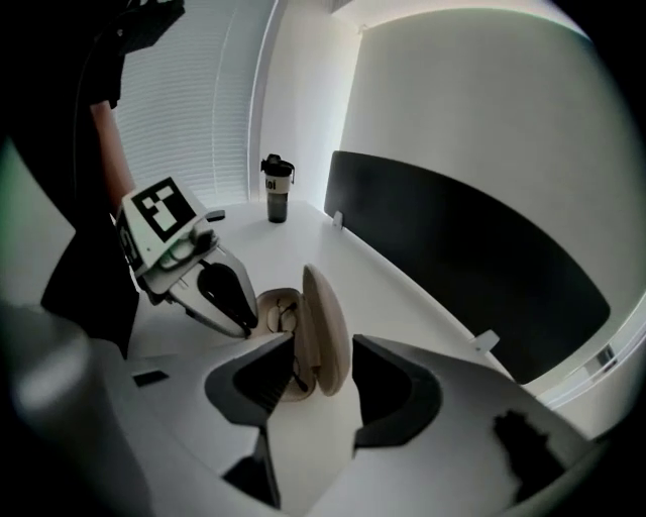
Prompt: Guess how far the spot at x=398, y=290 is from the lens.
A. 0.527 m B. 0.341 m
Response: B. 0.341 m

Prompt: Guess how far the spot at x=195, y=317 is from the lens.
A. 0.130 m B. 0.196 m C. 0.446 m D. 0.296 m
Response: A. 0.130 m

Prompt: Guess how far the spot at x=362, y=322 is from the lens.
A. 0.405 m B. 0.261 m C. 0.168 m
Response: B. 0.261 m

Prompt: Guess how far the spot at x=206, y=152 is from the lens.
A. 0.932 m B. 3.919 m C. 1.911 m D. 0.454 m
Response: D. 0.454 m

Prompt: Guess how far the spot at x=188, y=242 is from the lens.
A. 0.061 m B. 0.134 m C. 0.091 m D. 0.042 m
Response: B. 0.134 m

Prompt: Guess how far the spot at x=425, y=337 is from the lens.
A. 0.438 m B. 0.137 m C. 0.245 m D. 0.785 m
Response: C. 0.245 m

